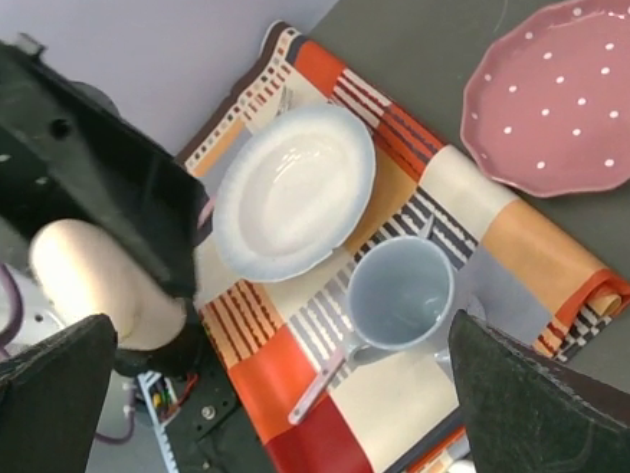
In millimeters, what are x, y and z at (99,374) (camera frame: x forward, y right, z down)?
(135, -53, 34)

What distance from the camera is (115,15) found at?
0.676 metres

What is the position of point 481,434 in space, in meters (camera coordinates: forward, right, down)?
(0.127, 0.038, 0.045)

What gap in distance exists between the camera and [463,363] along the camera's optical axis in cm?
14.0

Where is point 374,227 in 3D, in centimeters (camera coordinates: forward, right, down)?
(56.0, 5.8, -0.8)

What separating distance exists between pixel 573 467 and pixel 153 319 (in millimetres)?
128

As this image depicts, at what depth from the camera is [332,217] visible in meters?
0.571

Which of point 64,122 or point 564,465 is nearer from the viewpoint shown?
point 564,465

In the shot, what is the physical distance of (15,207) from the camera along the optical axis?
0.220 m

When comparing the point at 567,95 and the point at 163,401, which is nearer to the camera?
the point at 567,95

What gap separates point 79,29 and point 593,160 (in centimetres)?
57.7

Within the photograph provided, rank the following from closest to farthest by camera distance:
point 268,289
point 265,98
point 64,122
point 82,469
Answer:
point 82,469 < point 64,122 < point 268,289 < point 265,98

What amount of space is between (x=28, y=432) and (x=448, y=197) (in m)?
0.455

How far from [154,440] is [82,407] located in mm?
549

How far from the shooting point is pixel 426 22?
634 mm

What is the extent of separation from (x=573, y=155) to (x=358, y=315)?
223 millimetres

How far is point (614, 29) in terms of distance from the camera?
0.491 m

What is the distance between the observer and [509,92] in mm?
526

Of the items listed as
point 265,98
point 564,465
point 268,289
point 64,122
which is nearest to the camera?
point 564,465

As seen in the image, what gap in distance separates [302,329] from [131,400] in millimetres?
252

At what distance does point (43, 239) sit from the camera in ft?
0.594

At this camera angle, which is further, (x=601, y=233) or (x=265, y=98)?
(x=265, y=98)

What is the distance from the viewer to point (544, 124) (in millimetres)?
495
